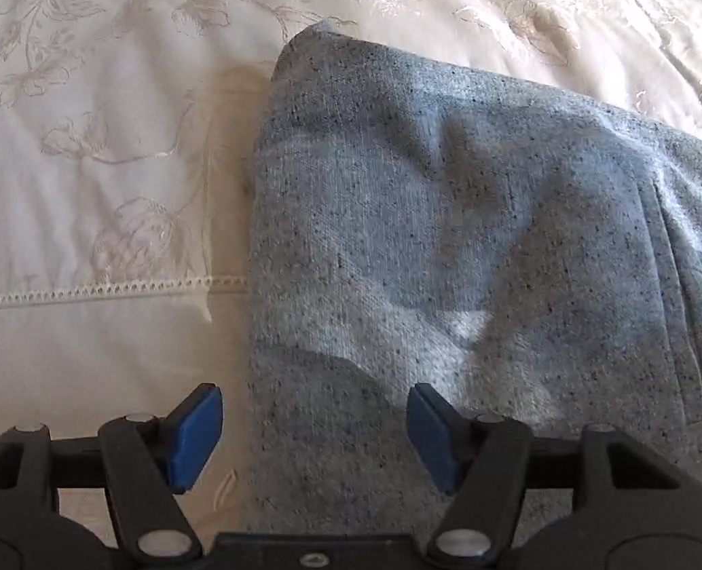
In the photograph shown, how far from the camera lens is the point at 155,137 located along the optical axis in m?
0.265

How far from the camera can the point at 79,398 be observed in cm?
20.6

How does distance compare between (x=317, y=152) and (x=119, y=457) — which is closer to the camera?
(x=119, y=457)

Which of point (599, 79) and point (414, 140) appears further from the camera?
point (599, 79)

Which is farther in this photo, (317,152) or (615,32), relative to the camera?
(615,32)

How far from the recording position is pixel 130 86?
28.1 cm

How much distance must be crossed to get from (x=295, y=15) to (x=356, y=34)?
49 millimetres

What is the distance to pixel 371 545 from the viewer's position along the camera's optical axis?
6.2 cm

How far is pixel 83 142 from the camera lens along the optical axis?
264 mm

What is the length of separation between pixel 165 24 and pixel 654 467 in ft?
1.224

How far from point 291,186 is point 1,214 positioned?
0.186m

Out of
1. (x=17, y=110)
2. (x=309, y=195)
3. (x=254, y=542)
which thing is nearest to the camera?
(x=254, y=542)

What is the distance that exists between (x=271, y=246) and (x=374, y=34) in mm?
188

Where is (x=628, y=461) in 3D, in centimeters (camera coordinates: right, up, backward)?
(5.4, -3.4, -8.4)

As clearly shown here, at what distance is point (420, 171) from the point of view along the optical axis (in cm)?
20.8

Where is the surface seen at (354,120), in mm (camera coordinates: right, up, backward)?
(2, 71, -210)

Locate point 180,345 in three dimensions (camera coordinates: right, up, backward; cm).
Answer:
(-7.6, -2.8, -21.8)

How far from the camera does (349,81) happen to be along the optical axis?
21.3 centimetres

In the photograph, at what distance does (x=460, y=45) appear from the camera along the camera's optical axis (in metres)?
0.301

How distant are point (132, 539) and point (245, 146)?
0.232 meters

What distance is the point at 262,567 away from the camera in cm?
5.7

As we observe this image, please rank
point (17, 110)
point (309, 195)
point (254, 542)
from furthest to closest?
1. point (17, 110)
2. point (309, 195)
3. point (254, 542)
